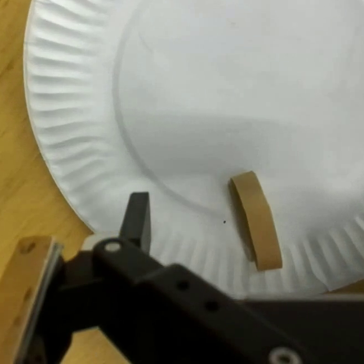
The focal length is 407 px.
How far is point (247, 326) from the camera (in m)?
0.076
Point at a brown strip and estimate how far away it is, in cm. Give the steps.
Pixel: (258, 219)
Opposite edges: (241, 173), (273, 269)
Apparent size = √((273 - 241)² + (269 - 173)²) = 101 px
Actual size ≈ 5.7 cm
Distance from the camera = focal length × actual size / apparent size = 407 × 5.7 / 101 = 23.0 cm
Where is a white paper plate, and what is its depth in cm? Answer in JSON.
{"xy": [251, 64], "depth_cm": 19.9}
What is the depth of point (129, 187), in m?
0.231
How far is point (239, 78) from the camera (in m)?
0.202
